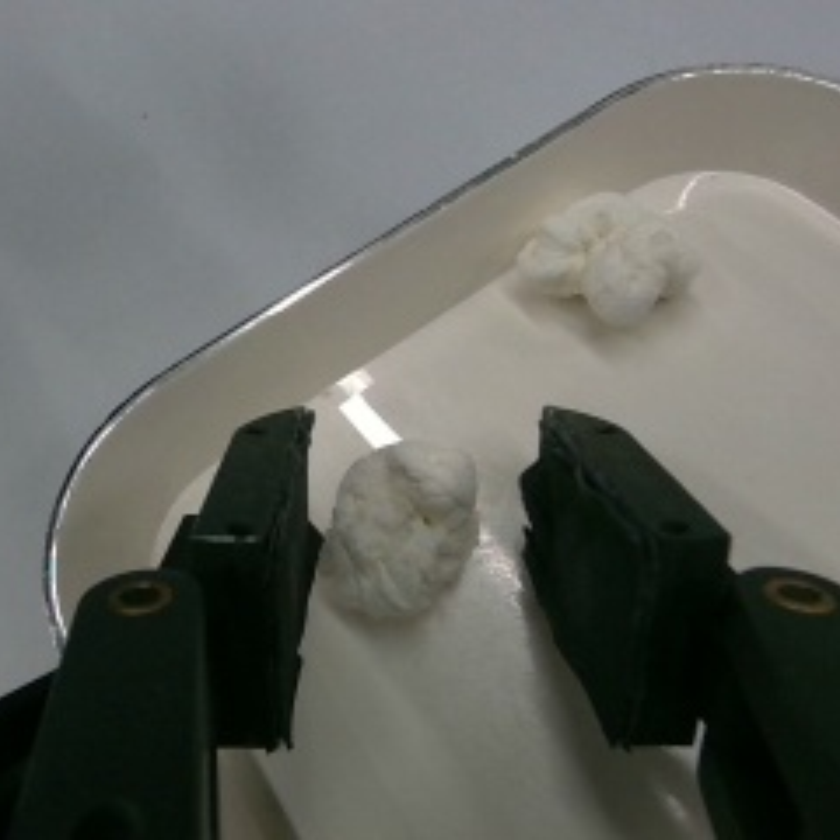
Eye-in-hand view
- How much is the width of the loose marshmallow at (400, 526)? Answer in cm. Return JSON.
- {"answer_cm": 2.1}
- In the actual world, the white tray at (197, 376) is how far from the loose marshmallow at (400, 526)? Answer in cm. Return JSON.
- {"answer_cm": 3.9}
